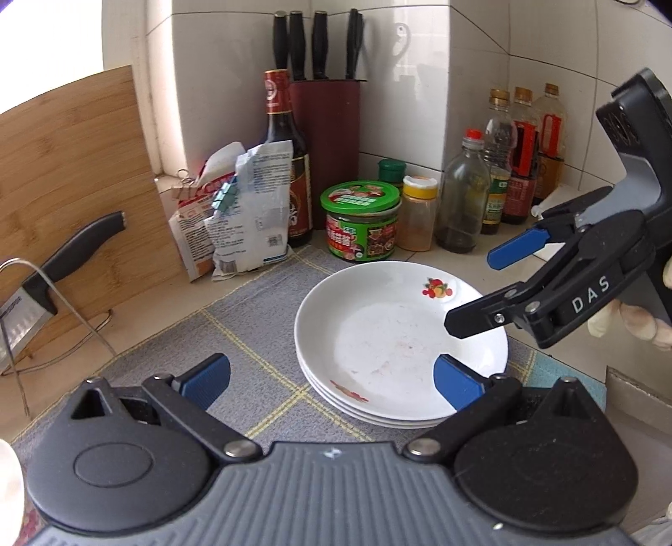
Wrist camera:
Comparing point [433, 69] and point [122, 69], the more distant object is point [433, 69].
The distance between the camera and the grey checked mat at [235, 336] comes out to 30.7 centimetres.
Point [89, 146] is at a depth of 22.4 centimetres.
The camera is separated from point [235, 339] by 30.3 centimetres.
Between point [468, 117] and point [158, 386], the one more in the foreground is point [158, 386].
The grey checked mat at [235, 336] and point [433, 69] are 41.8 centimetres apart.
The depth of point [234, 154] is 37.8 centimetres.
